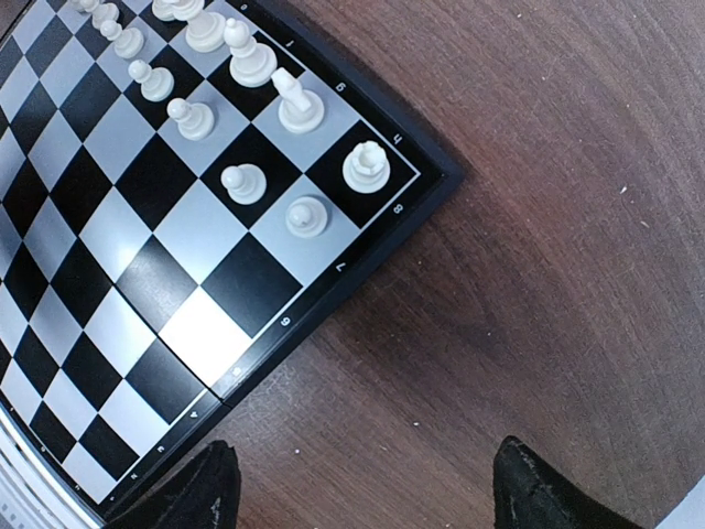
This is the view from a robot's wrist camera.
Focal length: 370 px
camera range to point [87, 324] (inches)	5.8
range to point [114, 293] (inches)	5.7
point [235, 107] camera distance (inches)	5.5
estimated depth of point [511, 107] (inches)	6.2
